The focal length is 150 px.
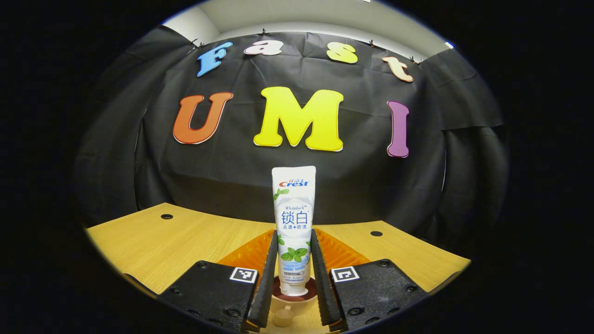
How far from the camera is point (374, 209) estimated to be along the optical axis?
57.1 cm

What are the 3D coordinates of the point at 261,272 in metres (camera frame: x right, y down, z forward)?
(-0.020, 0.068, 0.066)

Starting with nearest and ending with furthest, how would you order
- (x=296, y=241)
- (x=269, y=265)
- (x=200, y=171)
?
(x=269, y=265), (x=296, y=241), (x=200, y=171)

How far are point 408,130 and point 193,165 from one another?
3.144 feet

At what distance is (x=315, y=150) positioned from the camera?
1.763ft

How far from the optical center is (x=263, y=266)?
73 mm

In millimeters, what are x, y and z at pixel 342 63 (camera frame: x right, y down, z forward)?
(236, -610, 522)

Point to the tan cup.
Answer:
(290, 300)

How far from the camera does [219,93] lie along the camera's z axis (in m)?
0.501

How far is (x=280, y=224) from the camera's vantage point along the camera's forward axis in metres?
0.115

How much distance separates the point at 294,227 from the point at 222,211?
1.694 feet

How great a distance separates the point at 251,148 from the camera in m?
0.521

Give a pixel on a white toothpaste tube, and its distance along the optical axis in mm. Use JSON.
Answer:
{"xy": [293, 218], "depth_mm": 114}

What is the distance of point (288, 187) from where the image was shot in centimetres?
11.5

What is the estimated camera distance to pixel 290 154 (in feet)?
1.749

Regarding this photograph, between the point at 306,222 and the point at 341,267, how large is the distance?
5.2 cm

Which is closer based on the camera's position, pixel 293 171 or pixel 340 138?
pixel 293 171

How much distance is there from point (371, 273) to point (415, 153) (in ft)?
2.375

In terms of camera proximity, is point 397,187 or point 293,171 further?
point 397,187
